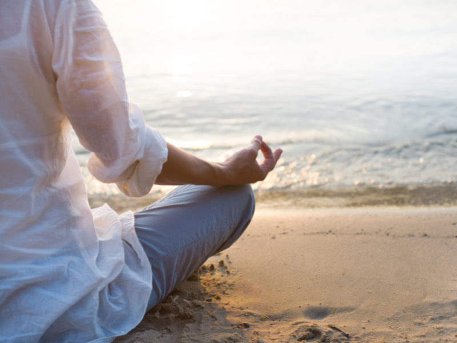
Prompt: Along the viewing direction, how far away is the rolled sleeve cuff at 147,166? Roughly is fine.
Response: 144 centimetres

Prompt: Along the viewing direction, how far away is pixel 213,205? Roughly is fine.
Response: 172 centimetres

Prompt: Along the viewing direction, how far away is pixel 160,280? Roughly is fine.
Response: 161 centimetres

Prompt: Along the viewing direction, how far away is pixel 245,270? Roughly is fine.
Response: 206 centimetres

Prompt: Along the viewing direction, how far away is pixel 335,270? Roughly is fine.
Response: 199 centimetres

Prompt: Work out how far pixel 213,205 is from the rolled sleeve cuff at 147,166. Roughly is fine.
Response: 34 centimetres

